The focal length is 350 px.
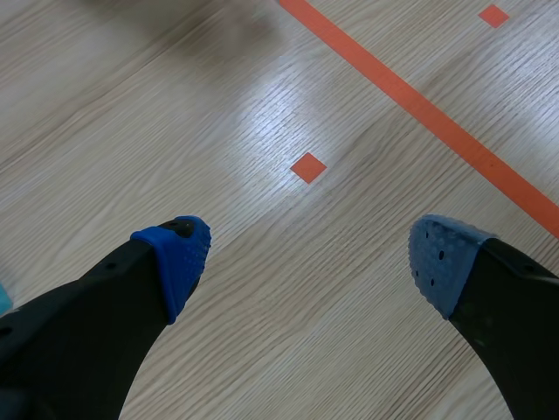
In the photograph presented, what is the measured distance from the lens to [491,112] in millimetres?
263

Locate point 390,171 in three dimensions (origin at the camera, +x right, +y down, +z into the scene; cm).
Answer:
(8.1, -3.4, 25.5)

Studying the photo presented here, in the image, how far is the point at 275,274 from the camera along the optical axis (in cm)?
24.0

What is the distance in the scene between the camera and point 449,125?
0.861ft

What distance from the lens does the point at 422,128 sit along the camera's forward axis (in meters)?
0.263

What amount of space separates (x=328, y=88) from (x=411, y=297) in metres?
0.173

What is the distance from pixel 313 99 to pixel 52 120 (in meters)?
0.221

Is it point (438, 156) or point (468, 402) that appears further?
point (438, 156)

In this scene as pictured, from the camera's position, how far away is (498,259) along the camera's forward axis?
0.083m

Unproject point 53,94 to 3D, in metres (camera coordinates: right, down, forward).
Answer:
(-0.201, -0.108, 0.298)

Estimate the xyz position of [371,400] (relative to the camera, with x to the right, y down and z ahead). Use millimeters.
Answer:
(56, 115, 215)

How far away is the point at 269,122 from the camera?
0.899 feet

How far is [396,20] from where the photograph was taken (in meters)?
0.292

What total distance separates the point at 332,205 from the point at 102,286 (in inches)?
7.56

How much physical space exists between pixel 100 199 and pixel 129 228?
37mm

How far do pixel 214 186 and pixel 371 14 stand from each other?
20.3 cm

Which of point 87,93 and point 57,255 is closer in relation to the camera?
point 57,255

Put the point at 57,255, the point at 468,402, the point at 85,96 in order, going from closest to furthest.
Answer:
the point at 468,402, the point at 57,255, the point at 85,96

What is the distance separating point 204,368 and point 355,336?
10.2 cm

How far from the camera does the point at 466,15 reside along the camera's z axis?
28.9 cm

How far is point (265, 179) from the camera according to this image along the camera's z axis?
0.261m

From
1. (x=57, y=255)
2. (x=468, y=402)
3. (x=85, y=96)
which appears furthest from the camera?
(x=85, y=96)
